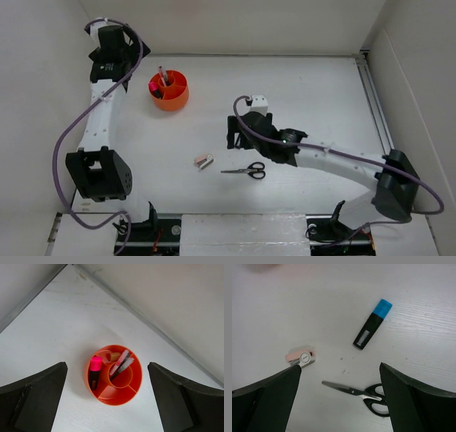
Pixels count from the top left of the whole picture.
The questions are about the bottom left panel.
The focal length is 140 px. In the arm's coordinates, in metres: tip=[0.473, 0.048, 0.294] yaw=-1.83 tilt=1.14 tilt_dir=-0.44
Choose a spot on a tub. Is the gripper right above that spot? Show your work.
Tub: at (135, 386)
Spot straight below the gripper: (75, 374)
Offset right in the image: about 0.144 m
Offset up in the image: about -0.033 m
Image right, in the arm's axes = (cos(yaw), sin(yaw)) = (cos(-1.83), sin(-1.83)) = (-0.256, -0.967)
Image up, in the arm's axes = (-sin(yaw), cos(yaw)) = (0.967, -0.256)
Move = offset right * image right + offset up * image up = 0.144 * (-0.256, -0.967) + (-0.033) * (0.967, -0.256) = (-0.069, -0.131) m
Goal = tip + move = (0.473, 0.048) + (-0.069, -0.131) = (0.404, -0.083) m
Distance to move = sqrt((-0.069)^2 + (-0.131)^2) = 0.148 m
Lined up (within 0.02 m)? 0.148 >= 0.02, so no
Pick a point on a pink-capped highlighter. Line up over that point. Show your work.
Pink-capped highlighter: at (94, 372)
Spot straight below the gripper: (75, 374)
Offset right in the image: about 0.034 m
Offset up in the image: about 0.002 m
Image right, in the arm's axes = (cos(yaw), sin(yaw)) = (cos(-1.83), sin(-1.83)) = (-0.256, -0.967)
Image up, in the arm's axes = (-sin(yaw), cos(yaw)) = (0.967, -0.256)
Move = offset right * image right + offset up * image up = 0.034 * (-0.256, -0.967) + 0.002 * (0.967, -0.256) = (-0.007, -0.033) m
Goal = tip + move = (0.473, 0.048) + (-0.007, -0.033) = (0.466, 0.015) m
Distance to move = sqrt((-0.007)^2 + (-0.033)^2) = 0.034 m
Lined up already (within 0.02 m)? 0.034 >= 0.02, so no
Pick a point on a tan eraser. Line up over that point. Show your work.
Tan eraser: at (113, 356)
Spot straight below the gripper: (75, 374)
Offset right in the image: about 0.095 m
Offset up in the image: about 0.050 m
Image right, in the arm's axes = (cos(yaw), sin(yaw)) = (cos(-1.83), sin(-1.83)) = (-0.256, -0.967)
Image up, in the arm's axes = (-sin(yaw), cos(yaw)) = (0.967, -0.256)
Move = offset right * image right + offset up * image up = 0.095 * (-0.256, -0.967) + 0.050 * (0.967, -0.256) = (0.024, -0.105) m
Goal = tip + move = (0.473, 0.048) + (0.024, -0.105) = (0.497, -0.057) m
Distance to move = sqrt(0.024^2 + (-0.105)^2) = 0.108 m
Lined up already (within 0.02 m)? 0.108 >= 0.02, so no
